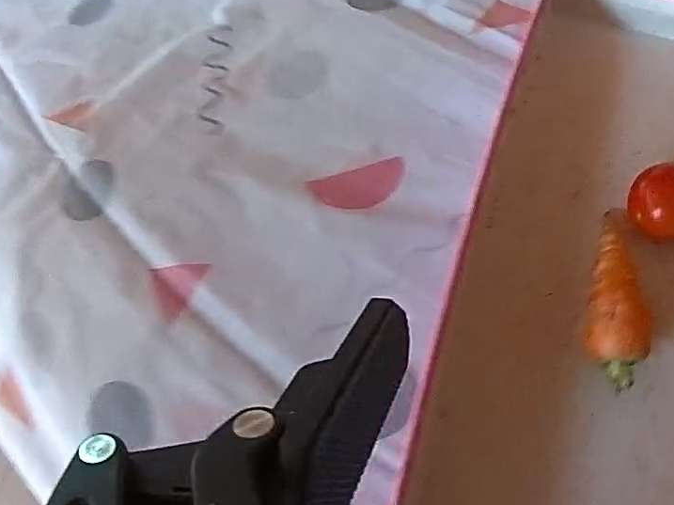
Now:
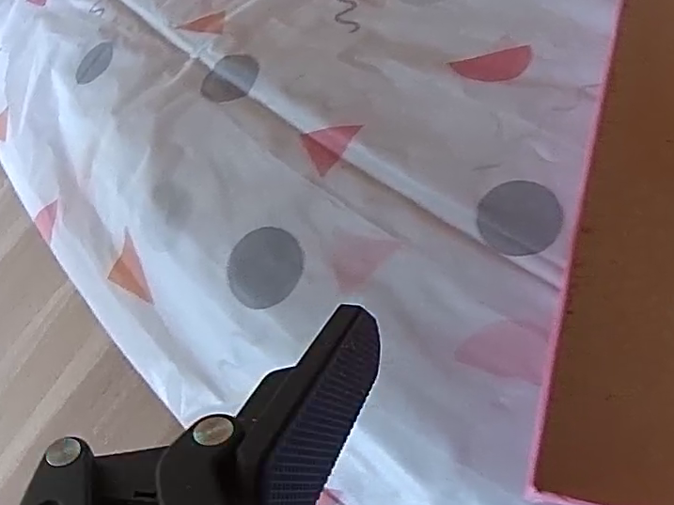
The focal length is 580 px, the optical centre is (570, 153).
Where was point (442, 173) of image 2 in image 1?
[287, 332]
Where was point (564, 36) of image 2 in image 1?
[442, 144]
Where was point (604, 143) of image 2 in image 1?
[470, 300]
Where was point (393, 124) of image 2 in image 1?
[240, 264]
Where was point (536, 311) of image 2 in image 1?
[383, 504]
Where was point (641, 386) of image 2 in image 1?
out of view
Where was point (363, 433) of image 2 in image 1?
out of view
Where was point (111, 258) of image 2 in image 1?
out of view
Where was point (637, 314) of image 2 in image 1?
out of view
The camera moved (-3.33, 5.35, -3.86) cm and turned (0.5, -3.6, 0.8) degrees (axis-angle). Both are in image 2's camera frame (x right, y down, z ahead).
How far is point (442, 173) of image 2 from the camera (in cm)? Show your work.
Match in image 1: (287, 332)
Lens distortion: too large to triangulate
Estimated depth ≈ 20.9 cm
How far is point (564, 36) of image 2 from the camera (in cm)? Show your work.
Match in image 1: (442, 144)
Lens distortion: small
Corrected for the turn = (442, 144) rotated by (-0.5, 3.6, -0.8) degrees = (480, 151)
Disparity in y = 151 - 36 = 115 px
Pixels from centre = 151 - 153 = -2 px
Depth = (focal length × move down - pixels from centre × move ahead) / disparity = (580 × 5.35 - (-2) × (-3.86)) / 115 = (3103 - 7.72) / 115 = 3095.28 / 115 = 26.9 cm
